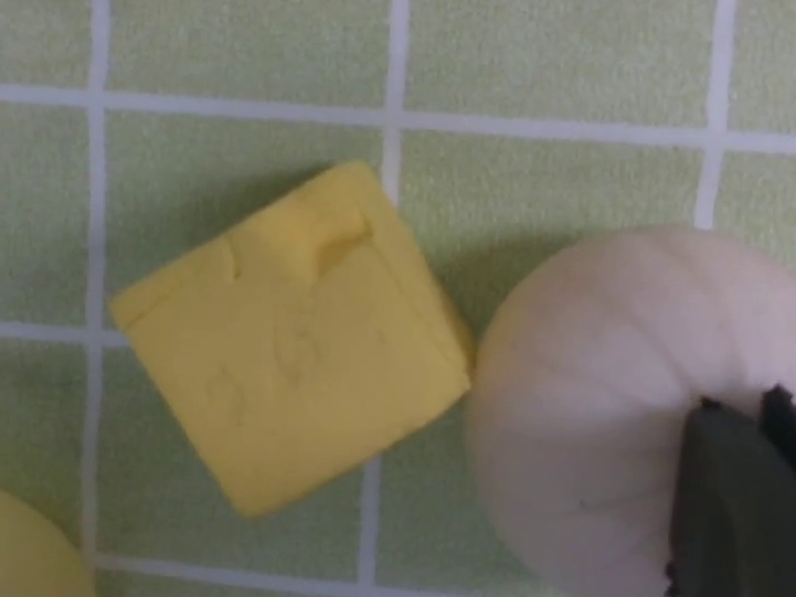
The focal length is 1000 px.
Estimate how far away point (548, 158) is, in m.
0.156
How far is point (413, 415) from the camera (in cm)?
12.7
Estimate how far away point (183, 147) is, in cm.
16.3
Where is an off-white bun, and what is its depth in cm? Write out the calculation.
Pixel: (658, 321)
Edge pixels: (513, 551), (769, 258)
Size in pixels = √((769 − 513)² + (551 − 258)²) = 389 px
Actual size ≈ 5.0 cm
Depth = focal length × actual size ÷ size in pixels = 1000 × 5.0 ÷ 389 = 12.9 cm
